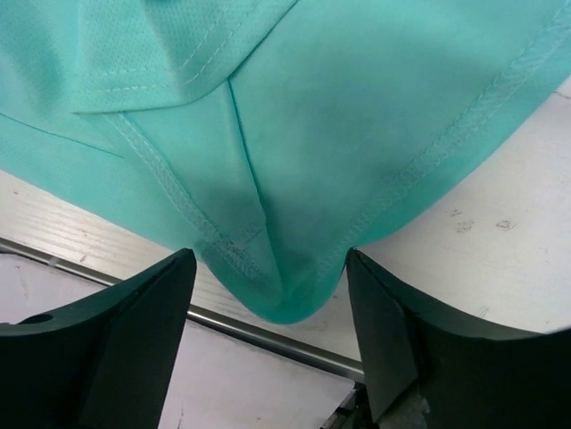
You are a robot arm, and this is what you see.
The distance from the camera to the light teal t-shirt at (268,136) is 135 mm.
